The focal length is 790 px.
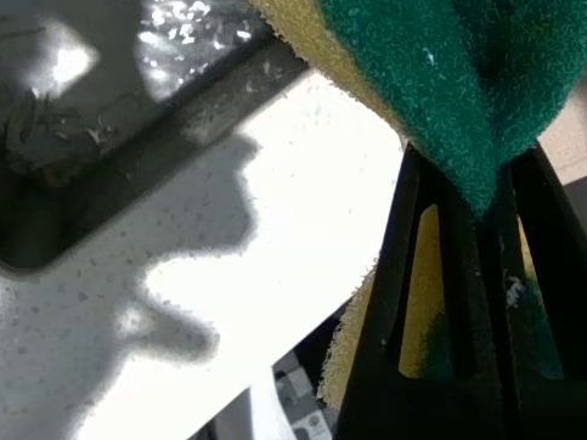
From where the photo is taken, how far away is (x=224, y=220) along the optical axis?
0.374m

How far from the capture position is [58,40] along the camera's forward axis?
470 mm

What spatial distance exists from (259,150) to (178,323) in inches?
3.45

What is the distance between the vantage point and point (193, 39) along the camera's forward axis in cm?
48.9

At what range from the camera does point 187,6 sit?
19.20 inches

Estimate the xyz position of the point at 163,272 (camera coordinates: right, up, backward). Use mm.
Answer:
(-57, -23, -371)

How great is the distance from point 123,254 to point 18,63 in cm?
16.3

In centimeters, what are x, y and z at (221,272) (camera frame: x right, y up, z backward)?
(-3.2, -2.4, -37.7)

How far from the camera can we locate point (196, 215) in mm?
371

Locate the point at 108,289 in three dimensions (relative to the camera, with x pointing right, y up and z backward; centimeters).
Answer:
(-8.0, -3.0, -36.6)

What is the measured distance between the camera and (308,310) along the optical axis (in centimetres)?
38.8

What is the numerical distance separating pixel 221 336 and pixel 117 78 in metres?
0.183

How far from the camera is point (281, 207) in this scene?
37.9cm

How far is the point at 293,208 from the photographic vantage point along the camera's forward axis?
381mm

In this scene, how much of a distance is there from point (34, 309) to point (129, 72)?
0.575 feet

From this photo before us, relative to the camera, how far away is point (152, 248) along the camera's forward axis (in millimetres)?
369
